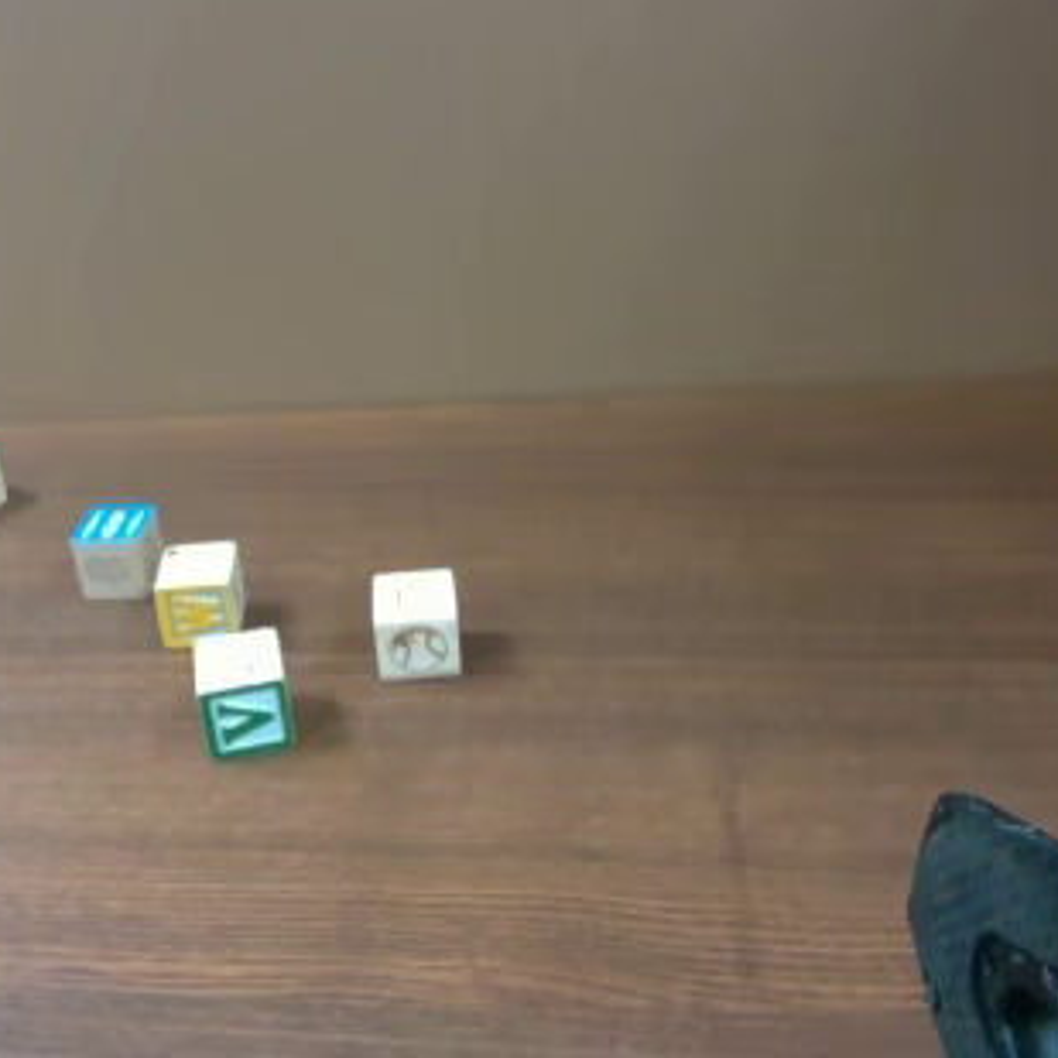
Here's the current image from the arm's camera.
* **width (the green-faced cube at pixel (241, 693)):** 1 inch.
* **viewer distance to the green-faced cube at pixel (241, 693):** 15 inches.
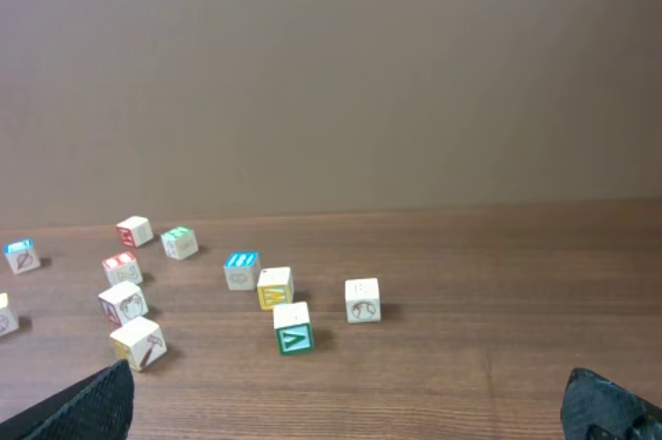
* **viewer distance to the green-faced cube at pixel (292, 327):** 15 inches.
